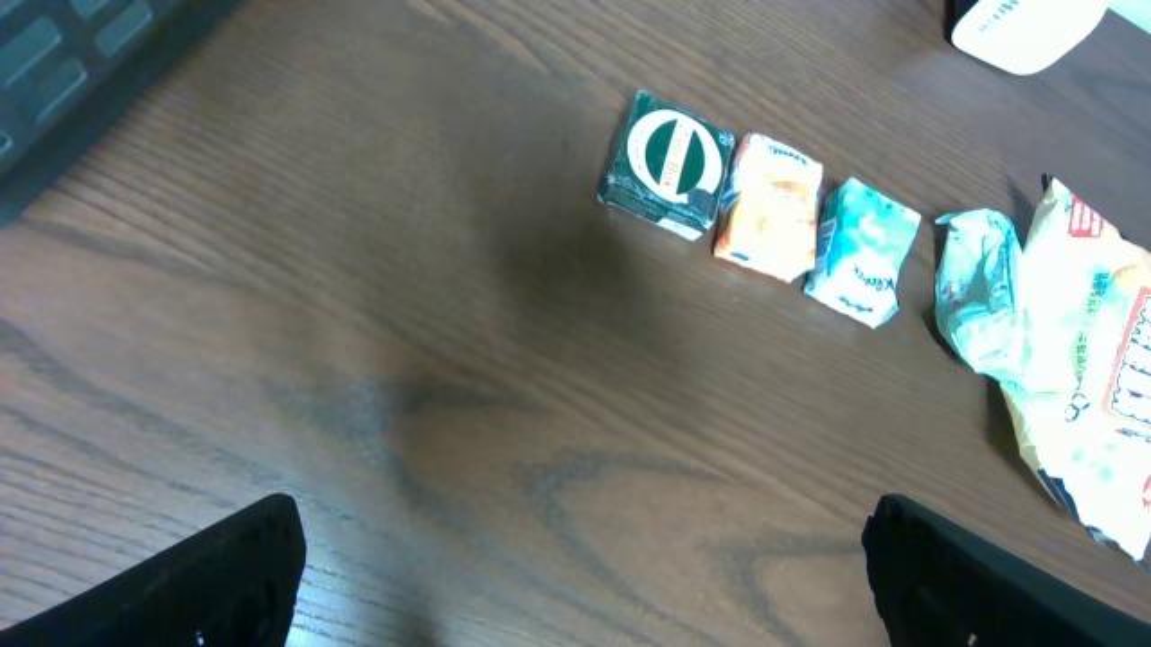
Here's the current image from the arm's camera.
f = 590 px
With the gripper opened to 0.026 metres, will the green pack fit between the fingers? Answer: nope
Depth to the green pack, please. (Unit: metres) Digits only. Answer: 0.313
